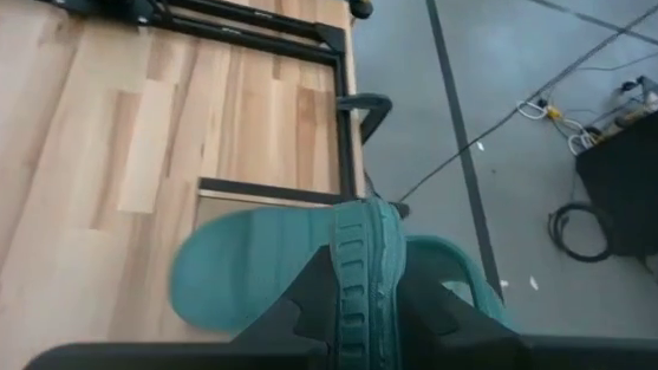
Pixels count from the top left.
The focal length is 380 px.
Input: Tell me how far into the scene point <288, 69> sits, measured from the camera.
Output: 647mm
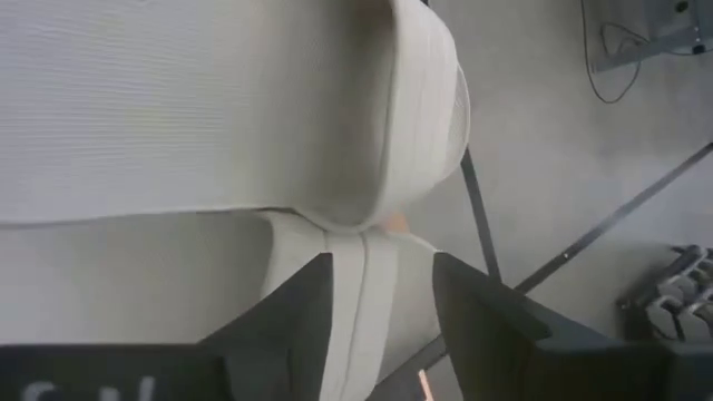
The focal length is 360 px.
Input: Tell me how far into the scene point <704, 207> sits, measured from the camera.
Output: 2795mm
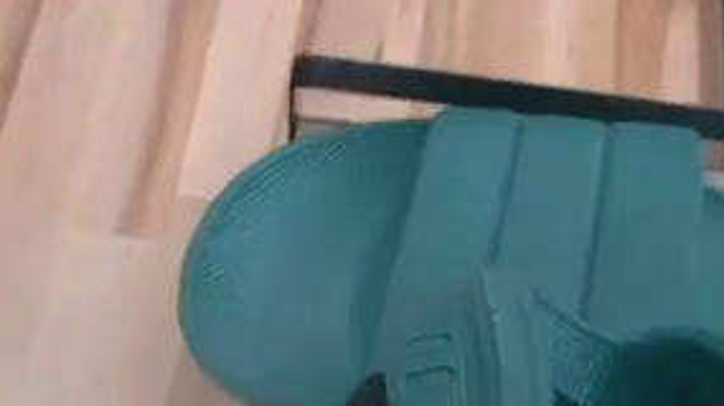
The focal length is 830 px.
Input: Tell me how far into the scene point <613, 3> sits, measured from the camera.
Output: 493mm
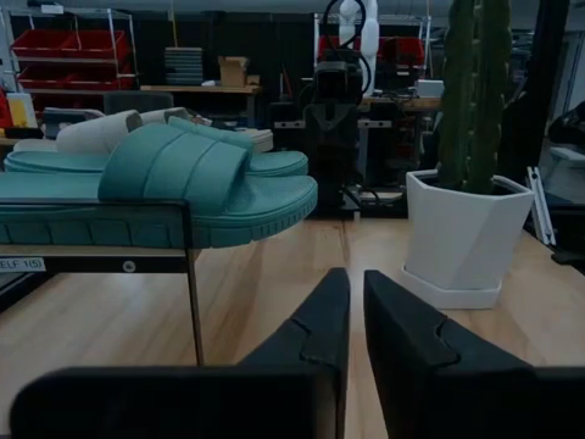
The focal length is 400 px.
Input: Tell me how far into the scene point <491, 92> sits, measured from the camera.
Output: 401mm
